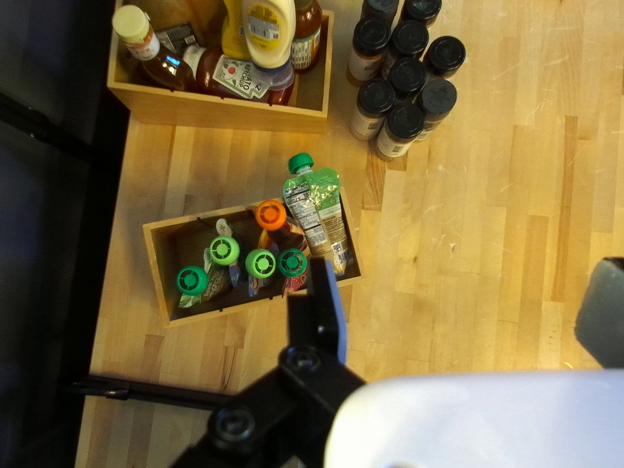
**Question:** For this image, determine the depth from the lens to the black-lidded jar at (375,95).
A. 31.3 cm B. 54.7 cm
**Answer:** B

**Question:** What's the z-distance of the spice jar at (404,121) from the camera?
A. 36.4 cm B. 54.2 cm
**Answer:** B

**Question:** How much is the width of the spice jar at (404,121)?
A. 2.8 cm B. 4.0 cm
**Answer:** B

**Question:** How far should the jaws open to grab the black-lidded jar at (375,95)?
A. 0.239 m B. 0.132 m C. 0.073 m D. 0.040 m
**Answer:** D

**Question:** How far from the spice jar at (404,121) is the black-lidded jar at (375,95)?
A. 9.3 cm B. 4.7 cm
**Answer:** B

